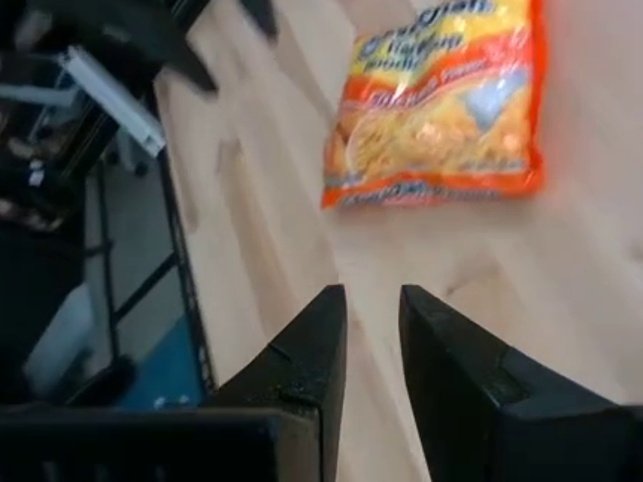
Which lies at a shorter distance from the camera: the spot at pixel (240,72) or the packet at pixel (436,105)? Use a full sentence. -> In the comparison between the spot at pixel (240,72) and the packet at pixel (436,105), the closer to the camera is the packet at pixel (436,105).
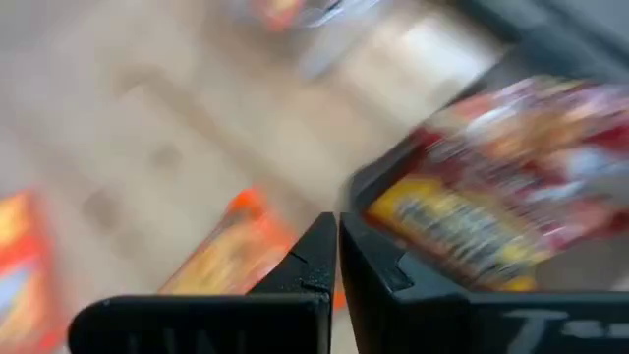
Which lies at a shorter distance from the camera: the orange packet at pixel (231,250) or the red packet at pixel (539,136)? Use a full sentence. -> In the comparison between the orange packet at pixel (231,250) and the red packet at pixel (539,136), the closer to the camera is the red packet.
